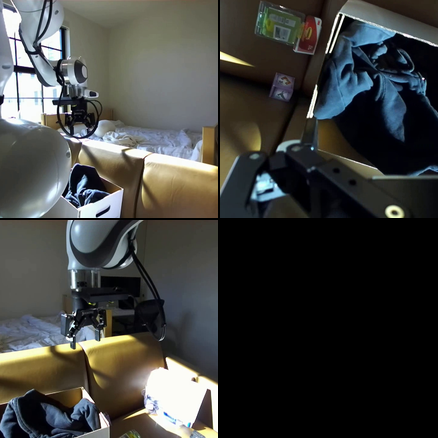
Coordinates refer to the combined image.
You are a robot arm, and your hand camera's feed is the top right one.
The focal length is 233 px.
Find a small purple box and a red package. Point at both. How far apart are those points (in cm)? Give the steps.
Small purple box: pixel (282, 87), depth ≈ 73.3 cm
Red package: pixel (310, 34), depth ≈ 69.8 cm
Offset in the image plane ≈ 18.0 cm
Depth offset = 73.3 − 69.8 = 3.5 cm
Distance = √(offset in the image plane² + depth offset²) = √(18.0² + 3.5²) = 18.3 cm
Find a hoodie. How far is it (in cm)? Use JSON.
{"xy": [362, 84], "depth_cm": 45.9}
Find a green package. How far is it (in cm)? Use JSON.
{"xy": [279, 25], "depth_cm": 66.4}
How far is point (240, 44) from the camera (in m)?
0.706
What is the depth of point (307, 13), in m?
0.678
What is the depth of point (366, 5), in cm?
60.4
